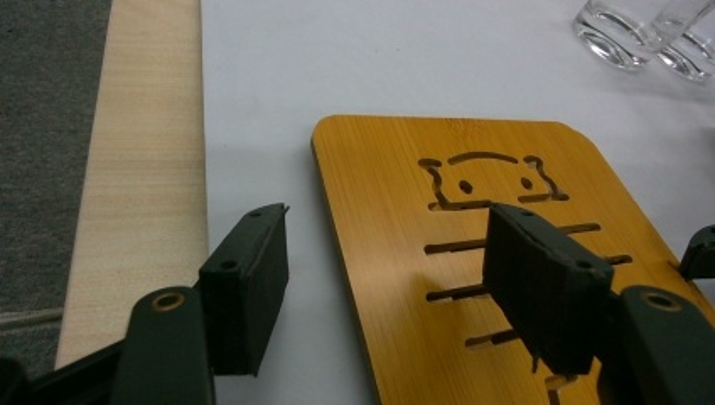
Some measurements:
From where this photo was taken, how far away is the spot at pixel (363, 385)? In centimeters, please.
Around 8.5 centimeters
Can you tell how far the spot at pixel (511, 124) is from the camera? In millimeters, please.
Around 177 millimeters
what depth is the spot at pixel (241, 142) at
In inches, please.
Around 5.4 inches
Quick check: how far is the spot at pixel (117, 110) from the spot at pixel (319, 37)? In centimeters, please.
Around 9.8 centimeters
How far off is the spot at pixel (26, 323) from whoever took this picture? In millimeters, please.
Around 622 millimeters
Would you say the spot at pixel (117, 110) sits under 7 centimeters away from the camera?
No
